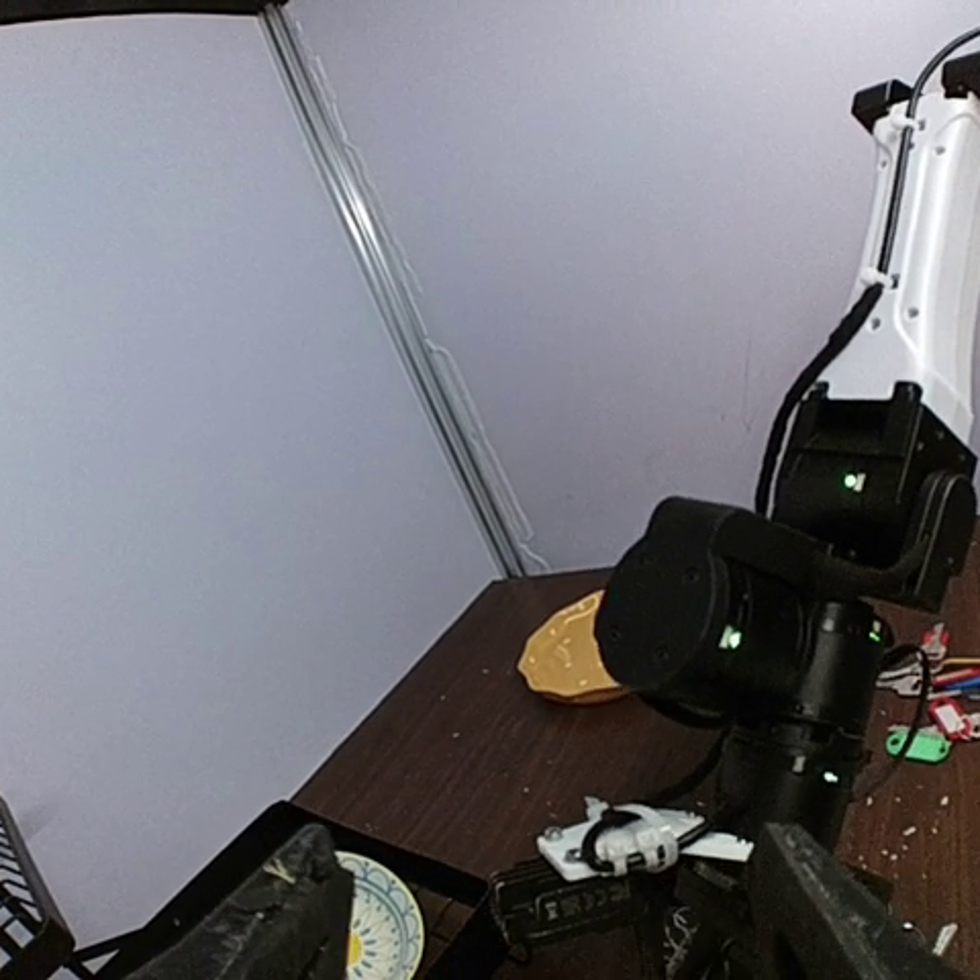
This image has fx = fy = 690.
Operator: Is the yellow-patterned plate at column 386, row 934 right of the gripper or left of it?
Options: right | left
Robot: left
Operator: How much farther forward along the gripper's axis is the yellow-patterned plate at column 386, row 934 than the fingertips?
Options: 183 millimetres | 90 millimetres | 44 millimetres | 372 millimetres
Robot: 183 millimetres
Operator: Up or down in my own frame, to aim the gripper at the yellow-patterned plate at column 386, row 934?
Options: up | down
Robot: down
